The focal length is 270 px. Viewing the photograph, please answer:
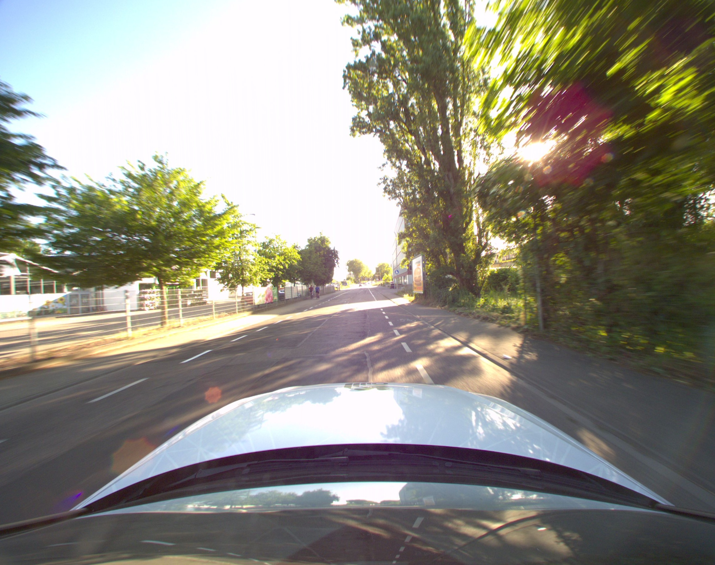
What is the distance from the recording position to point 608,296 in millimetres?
4849

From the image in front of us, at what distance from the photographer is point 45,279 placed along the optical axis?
8.92 metres

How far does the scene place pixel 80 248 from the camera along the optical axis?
27.9 ft

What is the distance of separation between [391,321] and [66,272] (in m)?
11.0

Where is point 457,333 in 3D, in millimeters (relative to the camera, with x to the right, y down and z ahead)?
(2790, 1537, 7877)

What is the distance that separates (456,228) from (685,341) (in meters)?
15.4

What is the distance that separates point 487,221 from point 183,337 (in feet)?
36.3

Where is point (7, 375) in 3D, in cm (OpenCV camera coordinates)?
(-748, 197, 563)

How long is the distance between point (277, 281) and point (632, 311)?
23.5 meters

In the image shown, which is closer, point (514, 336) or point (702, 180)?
point (702, 180)

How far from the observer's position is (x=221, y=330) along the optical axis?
11.4 meters

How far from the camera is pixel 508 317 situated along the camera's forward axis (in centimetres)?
906

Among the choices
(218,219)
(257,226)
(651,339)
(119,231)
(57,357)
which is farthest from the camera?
(257,226)

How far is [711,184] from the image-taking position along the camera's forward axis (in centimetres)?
393

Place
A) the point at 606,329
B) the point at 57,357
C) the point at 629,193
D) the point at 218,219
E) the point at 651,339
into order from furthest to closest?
the point at 218,219, the point at 57,357, the point at 606,329, the point at 629,193, the point at 651,339

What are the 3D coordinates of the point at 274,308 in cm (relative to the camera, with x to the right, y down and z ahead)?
(-747, 231, 2276)

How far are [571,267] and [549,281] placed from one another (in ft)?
1.93

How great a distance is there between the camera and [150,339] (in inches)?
375

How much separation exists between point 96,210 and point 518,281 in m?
14.1

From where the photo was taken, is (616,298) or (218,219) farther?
(218,219)

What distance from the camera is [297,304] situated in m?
28.6

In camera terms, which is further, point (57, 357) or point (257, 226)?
point (257, 226)

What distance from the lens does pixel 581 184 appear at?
390 cm
